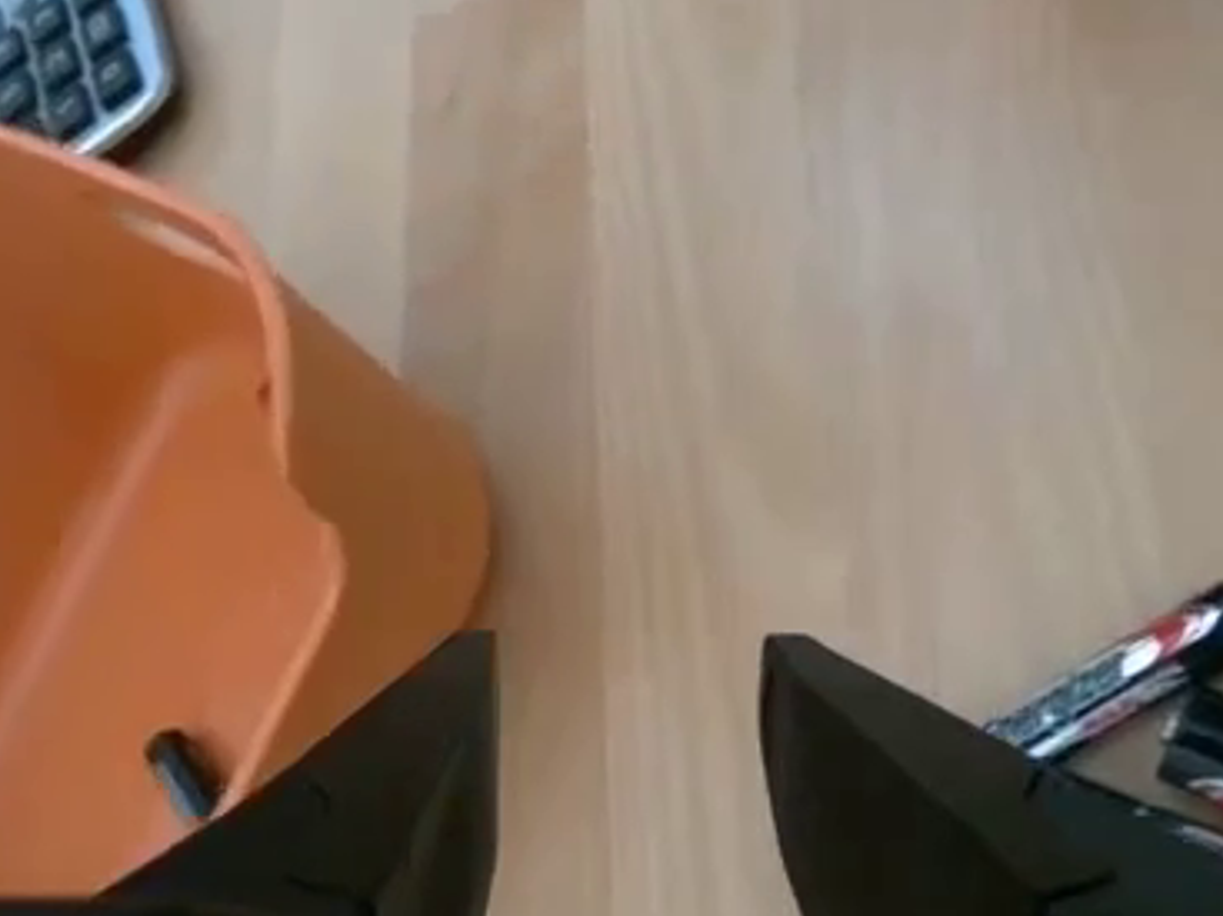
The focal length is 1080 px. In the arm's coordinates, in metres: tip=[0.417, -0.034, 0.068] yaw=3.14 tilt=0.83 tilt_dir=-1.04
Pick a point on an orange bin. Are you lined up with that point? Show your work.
Orange bin: pixel (88, 527)
Where the gripper would land if lowered straight down: (858, 756)
Error right in the image ≈ -0.191 m
Error up in the image ≈ 0.068 m
Image right, in the arm's axes = (cos(yaw), sin(yaw)) = (cos(3.14), sin(3.14)) = (-1.000, 0.002)
Image up, in the arm's axes = (-sin(yaw), cos(yaw)) = (-0.002, -1.000)
Move = error right × image right + error up × image up = -0.191 × (-1.000, 0.002) + 0.068 × (-0.002, -1.000) = (0.191, -0.068) m
Target = tip + move = (0.417, -0.034) + (0.191, -0.068) = (0.608, -0.102) m
Distance to move = √(0.191² + (-0.068)²) = 0.203 m
Lined up (within 0.02 m)? 0.203 ≥ 0.02, so no
